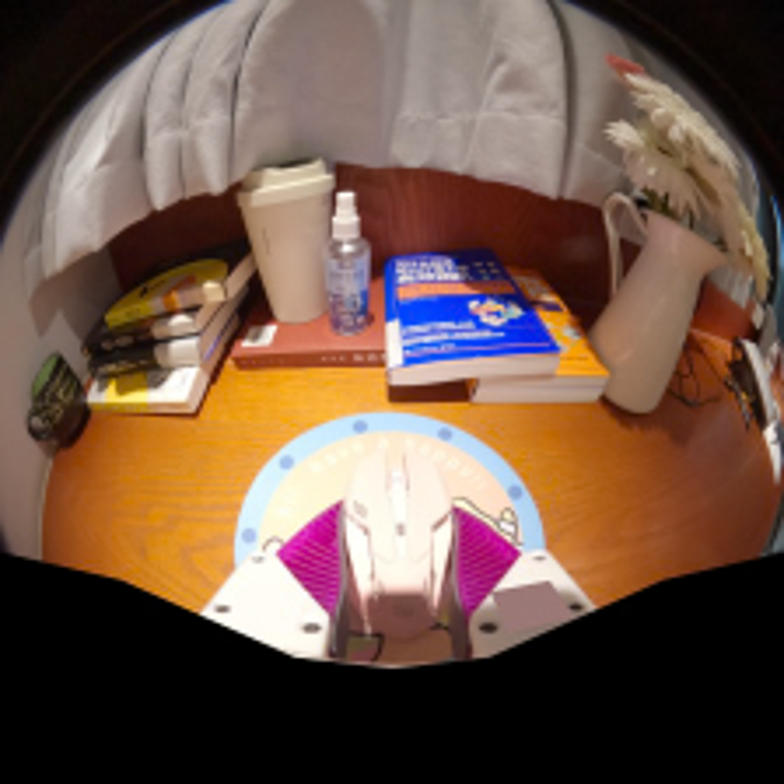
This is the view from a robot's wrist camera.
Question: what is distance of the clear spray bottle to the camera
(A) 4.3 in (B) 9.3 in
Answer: B

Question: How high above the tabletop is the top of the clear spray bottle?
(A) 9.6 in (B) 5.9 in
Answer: B

